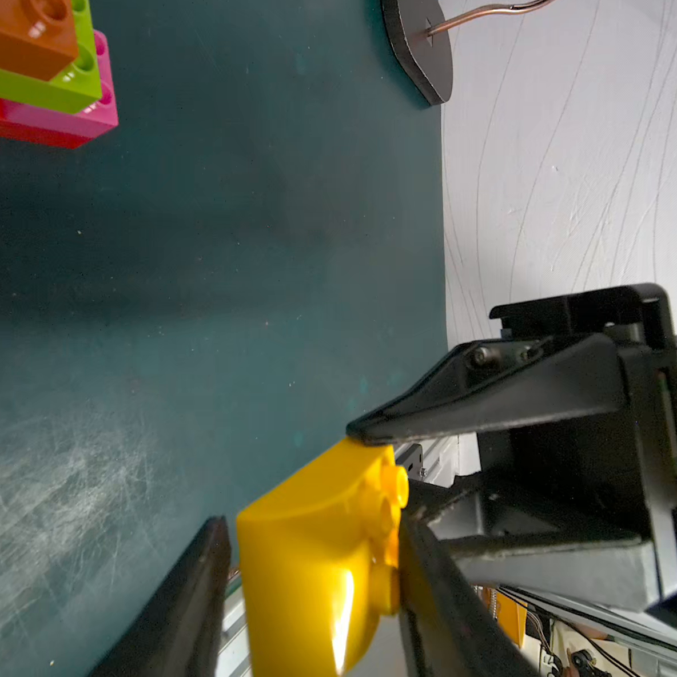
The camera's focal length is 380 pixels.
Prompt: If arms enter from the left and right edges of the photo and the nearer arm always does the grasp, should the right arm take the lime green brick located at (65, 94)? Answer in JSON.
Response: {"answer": "no"}

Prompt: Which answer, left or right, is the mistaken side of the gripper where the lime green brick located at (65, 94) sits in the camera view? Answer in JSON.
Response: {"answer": "right"}

